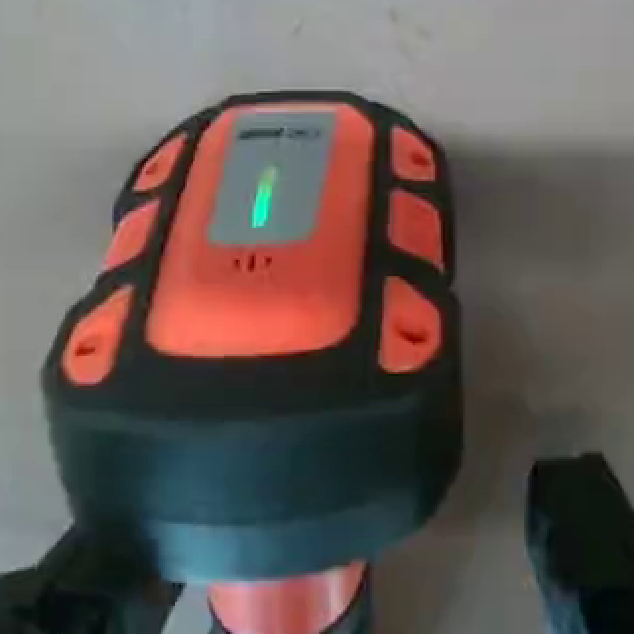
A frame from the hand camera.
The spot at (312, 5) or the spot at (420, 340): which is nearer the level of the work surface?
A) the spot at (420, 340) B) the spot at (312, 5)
B) the spot at (312, 5)

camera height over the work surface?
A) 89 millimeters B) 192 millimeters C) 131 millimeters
B) 192 millimeters

